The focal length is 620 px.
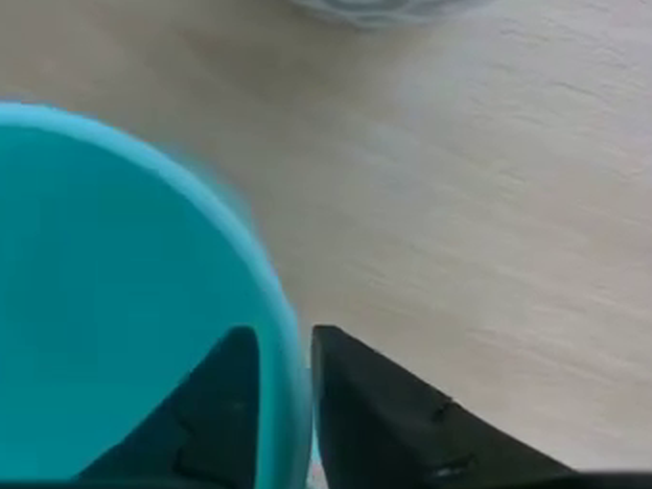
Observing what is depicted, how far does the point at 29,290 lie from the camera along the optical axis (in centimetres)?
14.5

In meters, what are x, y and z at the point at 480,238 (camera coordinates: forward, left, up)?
(0.182, -0.042, 0.002)

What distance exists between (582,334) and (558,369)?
0.039 ft

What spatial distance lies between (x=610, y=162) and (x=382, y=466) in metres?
0.141

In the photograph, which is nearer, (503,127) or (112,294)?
(112,294)

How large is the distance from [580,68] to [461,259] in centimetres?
6.0

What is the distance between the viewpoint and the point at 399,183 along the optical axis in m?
0.177

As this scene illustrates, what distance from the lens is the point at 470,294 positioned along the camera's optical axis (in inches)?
7.27

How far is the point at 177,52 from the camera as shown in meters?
0.163

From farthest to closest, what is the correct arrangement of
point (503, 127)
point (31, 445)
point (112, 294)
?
point (503, 127), point (112, 294), point (31, 445)

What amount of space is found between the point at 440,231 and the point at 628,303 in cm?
5.8

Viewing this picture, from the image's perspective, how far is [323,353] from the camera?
9.3cm

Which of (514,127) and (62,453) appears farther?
(514,127)

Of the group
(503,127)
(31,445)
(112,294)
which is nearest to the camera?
(31,445)

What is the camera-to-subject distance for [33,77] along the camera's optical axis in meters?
0.159

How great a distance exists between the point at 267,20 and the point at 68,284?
87mm

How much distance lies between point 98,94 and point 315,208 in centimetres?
6.7

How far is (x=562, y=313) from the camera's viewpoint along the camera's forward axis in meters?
0.189

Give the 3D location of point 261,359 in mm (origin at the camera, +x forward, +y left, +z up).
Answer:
(92, 10, -17)

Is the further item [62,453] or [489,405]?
[489,405]

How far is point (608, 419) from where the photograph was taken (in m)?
0.196

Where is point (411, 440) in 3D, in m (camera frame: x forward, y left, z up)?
(0.067, -0.009, -0.020)

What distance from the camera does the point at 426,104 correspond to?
17.5 cm
